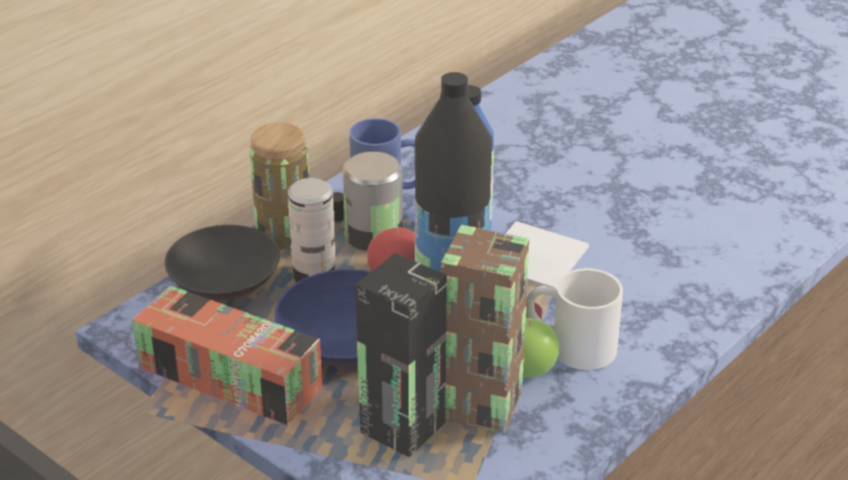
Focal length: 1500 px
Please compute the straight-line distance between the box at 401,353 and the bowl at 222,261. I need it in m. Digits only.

0.43

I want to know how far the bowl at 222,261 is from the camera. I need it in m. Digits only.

1.89

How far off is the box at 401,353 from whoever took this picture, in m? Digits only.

1.53

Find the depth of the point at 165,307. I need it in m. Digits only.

1.71

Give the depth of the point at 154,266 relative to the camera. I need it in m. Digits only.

2.28

